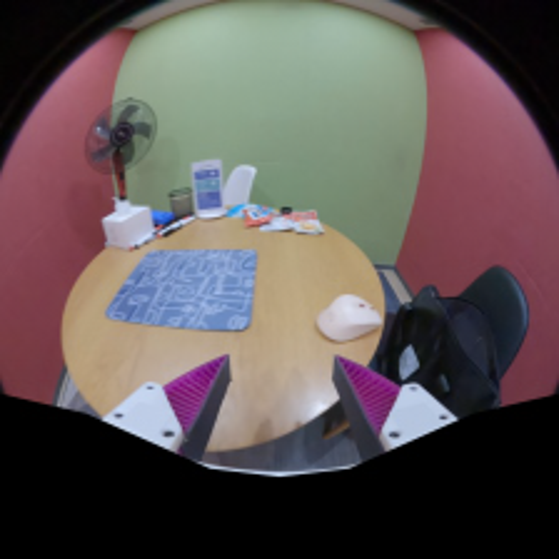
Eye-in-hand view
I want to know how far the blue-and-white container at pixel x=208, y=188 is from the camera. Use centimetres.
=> 64.3 centimeters
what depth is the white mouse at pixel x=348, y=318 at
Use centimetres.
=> 31.8 centimeters
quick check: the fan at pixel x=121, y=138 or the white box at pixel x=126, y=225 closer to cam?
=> The white box
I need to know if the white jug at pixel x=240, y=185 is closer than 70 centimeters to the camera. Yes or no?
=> No
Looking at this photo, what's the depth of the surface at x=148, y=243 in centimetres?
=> 55.7 centimeters
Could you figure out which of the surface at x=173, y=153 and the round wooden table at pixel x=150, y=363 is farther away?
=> The surface at x=173, y=153
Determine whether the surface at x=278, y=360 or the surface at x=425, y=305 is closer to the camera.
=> The surface at x=278, y=360
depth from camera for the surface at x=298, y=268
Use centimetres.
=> 48.2 centimeters
